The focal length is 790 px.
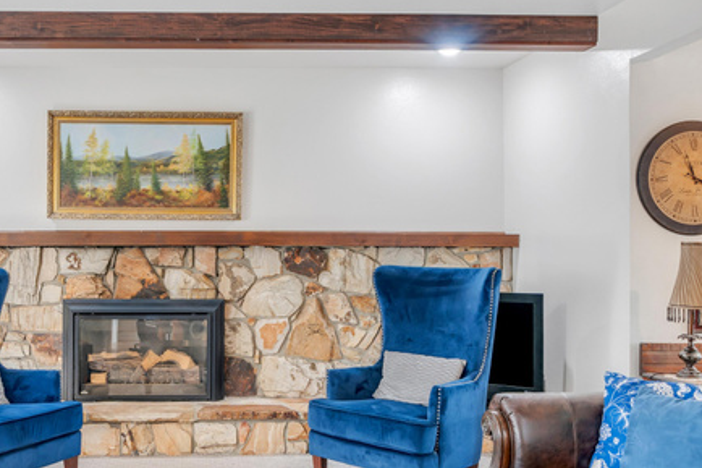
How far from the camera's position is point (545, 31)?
465 cm

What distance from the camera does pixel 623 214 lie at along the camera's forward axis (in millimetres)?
4548

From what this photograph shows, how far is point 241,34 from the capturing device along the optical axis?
4.27 m

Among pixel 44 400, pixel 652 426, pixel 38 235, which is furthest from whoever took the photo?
pixel 38 235

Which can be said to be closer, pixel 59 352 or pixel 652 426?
pixel 652 426

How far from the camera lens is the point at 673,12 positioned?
4170 millimetres

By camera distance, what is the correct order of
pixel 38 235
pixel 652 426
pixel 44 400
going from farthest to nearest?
pixel 38 235 → pixel 44 400 → pixel 652 426

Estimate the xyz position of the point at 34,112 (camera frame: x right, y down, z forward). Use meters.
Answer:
(-2.11, -0.82, 5.07)

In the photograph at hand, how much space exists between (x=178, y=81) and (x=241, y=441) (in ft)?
7.88

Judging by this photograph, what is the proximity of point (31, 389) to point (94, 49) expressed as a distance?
1.86 m

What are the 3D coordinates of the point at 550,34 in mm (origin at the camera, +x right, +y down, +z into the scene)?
(1020, -1046, 4651)

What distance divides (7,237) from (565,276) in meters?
3.48

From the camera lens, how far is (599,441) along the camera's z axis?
2.82 metres

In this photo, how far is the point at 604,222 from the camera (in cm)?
467

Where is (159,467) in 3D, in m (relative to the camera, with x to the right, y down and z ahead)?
(-1.15, 1.40, 4.52)

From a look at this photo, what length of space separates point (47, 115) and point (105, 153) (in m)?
0.46

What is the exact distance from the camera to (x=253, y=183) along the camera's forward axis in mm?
5354

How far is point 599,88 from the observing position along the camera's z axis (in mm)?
4794

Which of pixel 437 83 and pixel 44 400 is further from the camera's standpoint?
pixel 437 83

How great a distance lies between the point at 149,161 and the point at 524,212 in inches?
97.6

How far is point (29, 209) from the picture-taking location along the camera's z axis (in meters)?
5.02

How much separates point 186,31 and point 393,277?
70.9 inches

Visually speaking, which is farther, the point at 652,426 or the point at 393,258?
the point at 393,258
